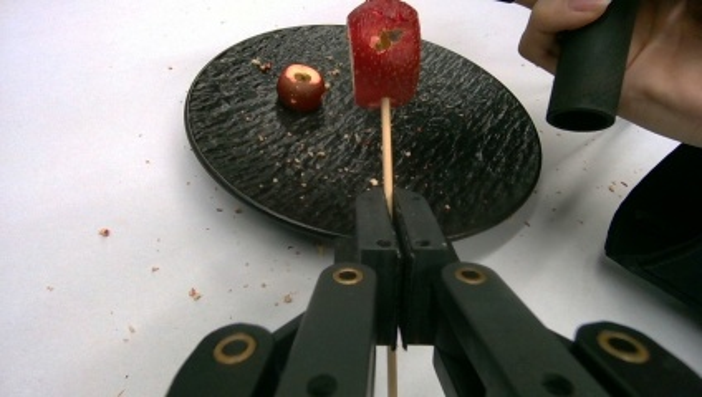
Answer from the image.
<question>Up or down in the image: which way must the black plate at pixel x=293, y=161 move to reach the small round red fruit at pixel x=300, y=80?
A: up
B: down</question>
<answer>A</answer>
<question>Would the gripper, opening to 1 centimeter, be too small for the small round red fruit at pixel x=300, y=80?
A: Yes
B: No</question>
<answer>A</answer>
